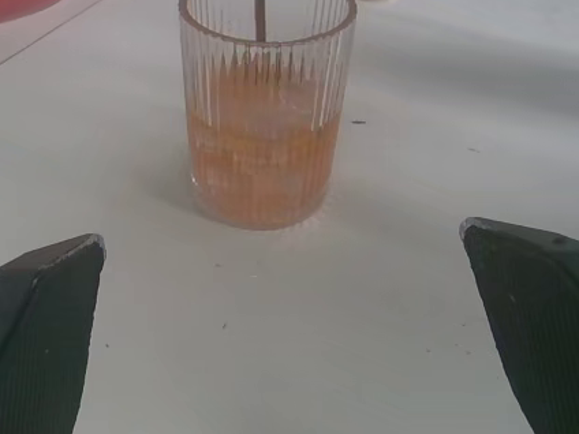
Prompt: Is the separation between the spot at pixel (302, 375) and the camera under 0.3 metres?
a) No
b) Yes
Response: b

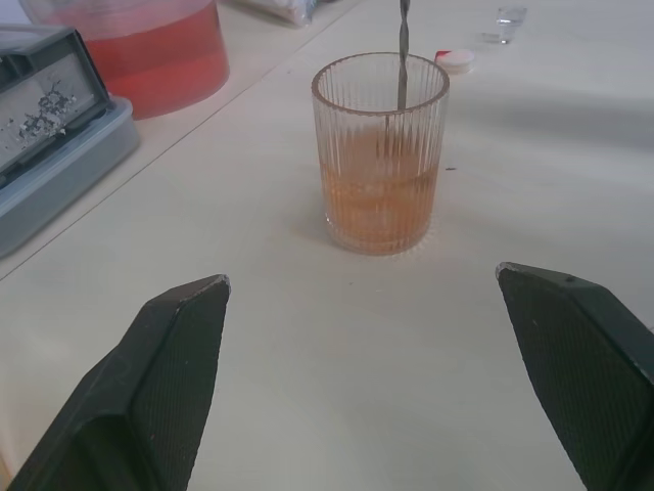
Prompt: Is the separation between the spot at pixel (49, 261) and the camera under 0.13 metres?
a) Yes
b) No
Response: b

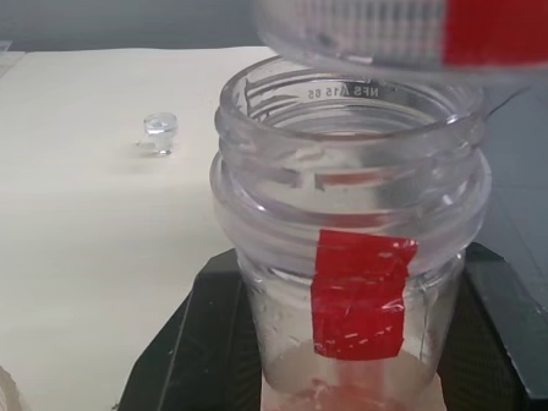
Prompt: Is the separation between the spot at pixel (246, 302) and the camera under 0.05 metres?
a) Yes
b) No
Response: b

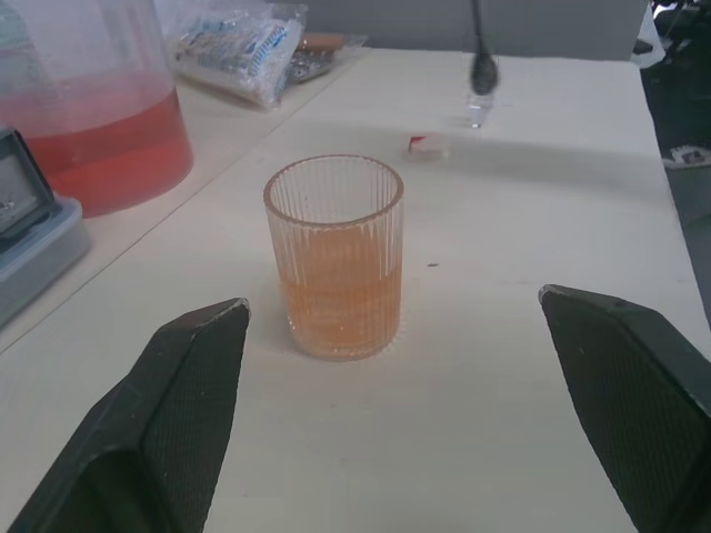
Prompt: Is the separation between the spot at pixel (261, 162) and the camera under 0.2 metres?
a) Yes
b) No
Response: b

